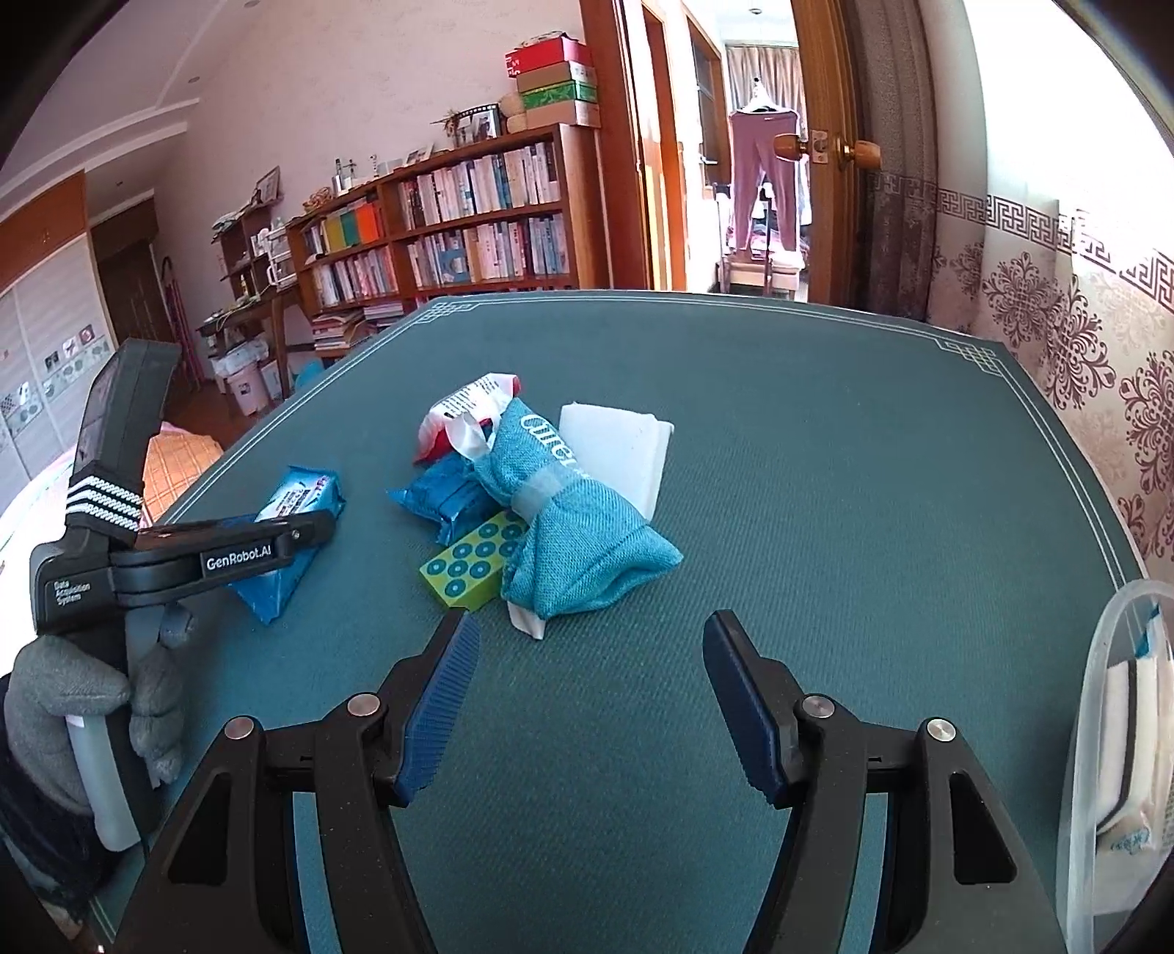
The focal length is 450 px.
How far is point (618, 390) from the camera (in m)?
0.321
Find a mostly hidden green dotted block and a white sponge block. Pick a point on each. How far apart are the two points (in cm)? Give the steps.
Mostly hidden green dotted block: at (462, 574), depth ≈ 18.9 cm
White sponge block: at (621, 448), depth ≈ 19.4 cm
Gap in the image plane ≈ 8.8 cm
Depth gap = 19.4 - 18.9 = 0.5 cm
Total distance = √(gap in the image plane² + depth gap²) = √(8.8² + 0.5²) = 8.8 cm
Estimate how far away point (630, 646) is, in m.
0.170
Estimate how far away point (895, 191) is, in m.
0.597
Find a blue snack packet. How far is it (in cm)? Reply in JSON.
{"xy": [303, 492], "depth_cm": 23.6}
